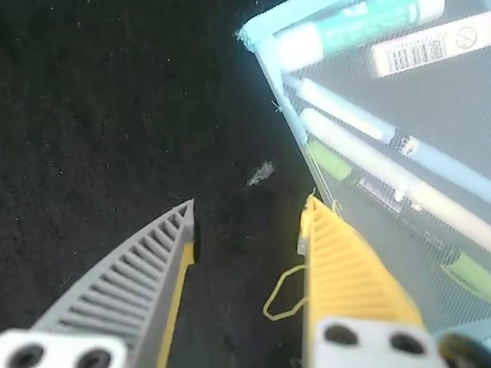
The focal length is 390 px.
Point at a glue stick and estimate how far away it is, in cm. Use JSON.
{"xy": [361, 21], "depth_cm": 19.1}
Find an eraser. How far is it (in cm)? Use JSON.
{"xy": [434, 43], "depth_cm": 19.2}
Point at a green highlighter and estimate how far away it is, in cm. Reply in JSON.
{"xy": [476, 278], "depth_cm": 20.3}
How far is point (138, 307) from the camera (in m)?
0.088
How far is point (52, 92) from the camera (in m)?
0.205
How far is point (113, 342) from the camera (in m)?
0.073
